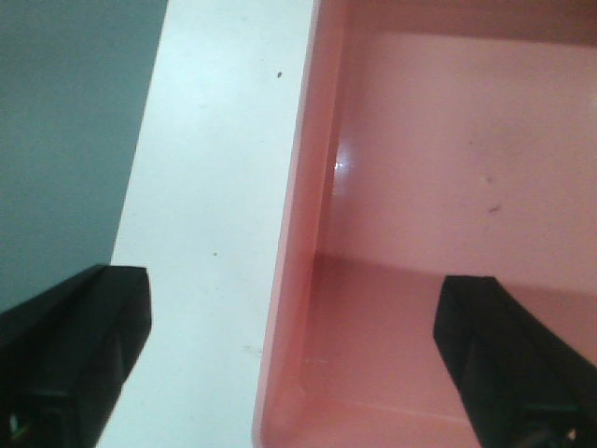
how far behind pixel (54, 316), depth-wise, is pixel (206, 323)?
That's about 0.220 m.
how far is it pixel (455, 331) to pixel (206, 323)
The distance is about 0.231 m.
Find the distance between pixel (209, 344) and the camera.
Approximately 0.309 m.
